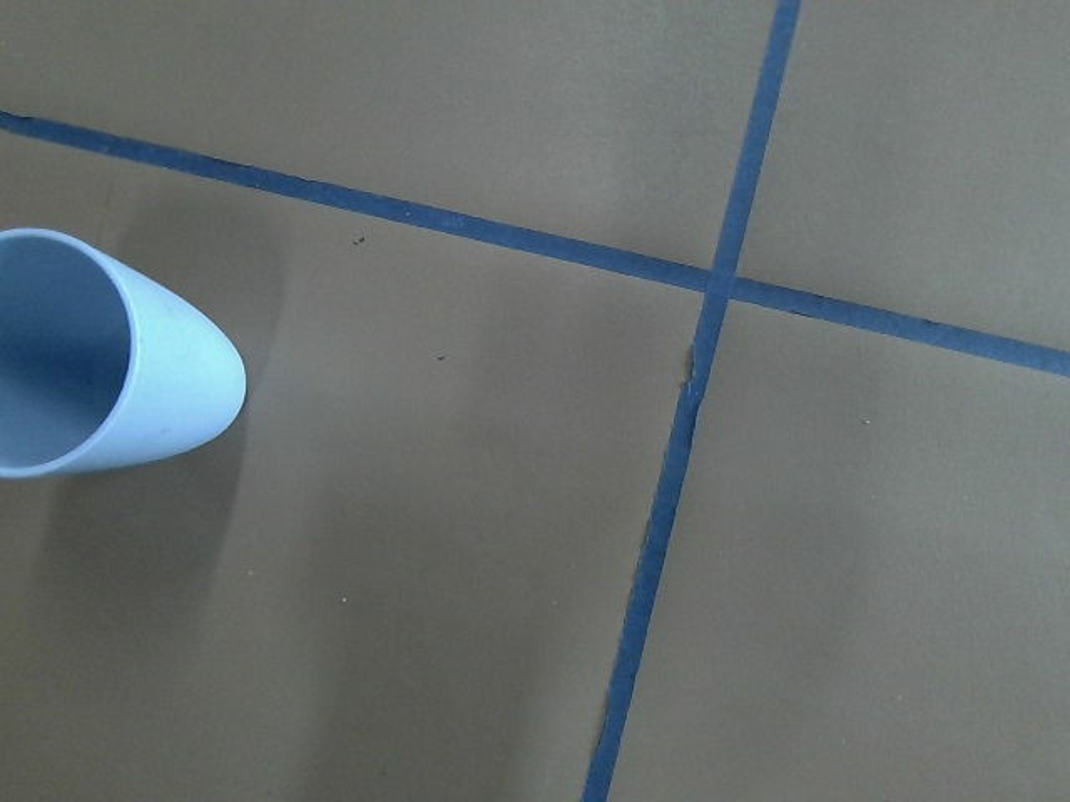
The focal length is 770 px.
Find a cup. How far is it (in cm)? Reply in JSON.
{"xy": [72, 385], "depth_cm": 31.2}
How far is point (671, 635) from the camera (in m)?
0.321
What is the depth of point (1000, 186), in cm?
32.8
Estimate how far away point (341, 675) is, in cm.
32.8
